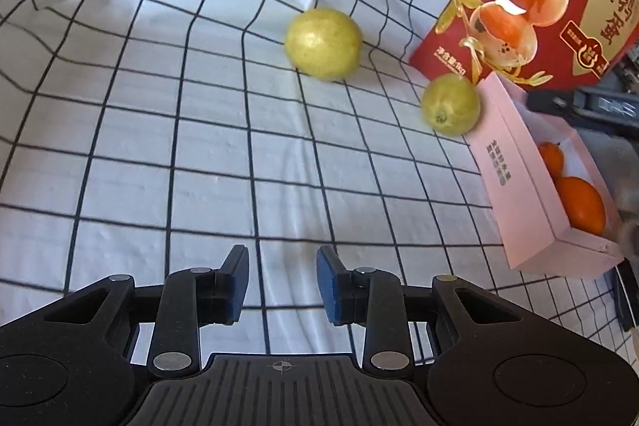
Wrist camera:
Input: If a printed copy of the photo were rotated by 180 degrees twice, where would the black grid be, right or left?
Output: Left
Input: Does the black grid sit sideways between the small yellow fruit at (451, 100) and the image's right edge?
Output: No
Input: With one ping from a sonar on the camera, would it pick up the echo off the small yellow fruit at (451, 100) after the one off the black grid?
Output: Yes
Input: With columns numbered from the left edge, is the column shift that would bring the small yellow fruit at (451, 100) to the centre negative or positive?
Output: Negative
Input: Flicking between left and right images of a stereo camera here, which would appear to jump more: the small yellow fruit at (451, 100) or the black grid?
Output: The black grid
